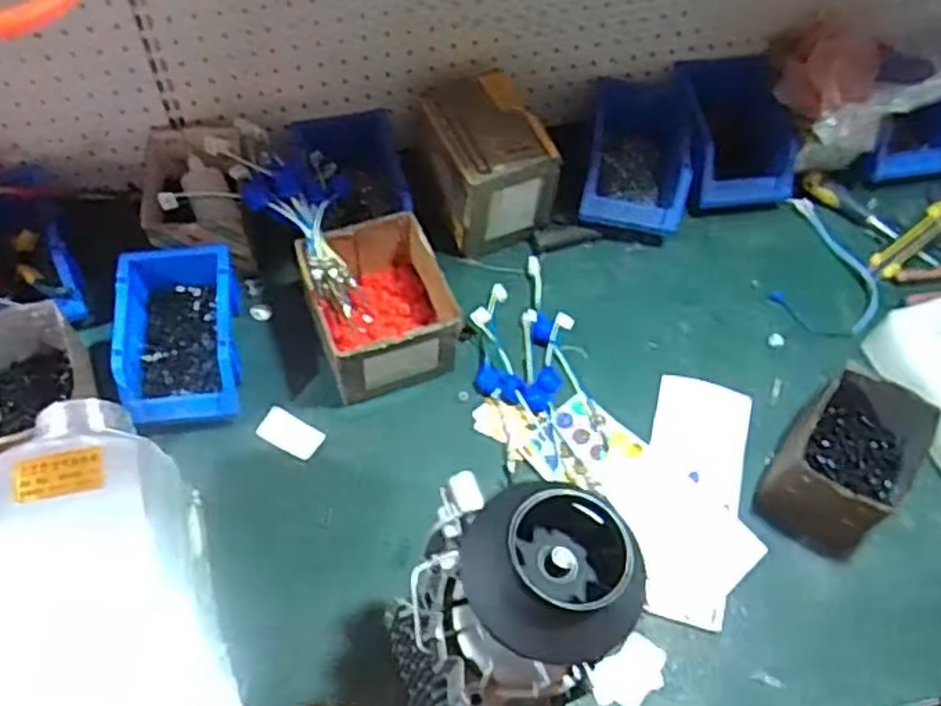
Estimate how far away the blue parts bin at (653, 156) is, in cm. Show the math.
Endpoints: (635, 81), (635, 232)
Actual size ≈ 18.1 cm
Apparent size = 232 - 81 = 151 px
Focal length ≈ 790 px
Depth = focal length · actual size / apparent size = 790 · 18.1 / 151 = 94.7 cm
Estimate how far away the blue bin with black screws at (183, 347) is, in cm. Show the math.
Endpoints: (175, 248), (175, 425)
Actual size ≈ 18.5 cm
Apparent size = 425 - 248 = 177 px
Depth = focal length · actual size / apparent size = 790 · 18.5 / 177 = 82.6 cm
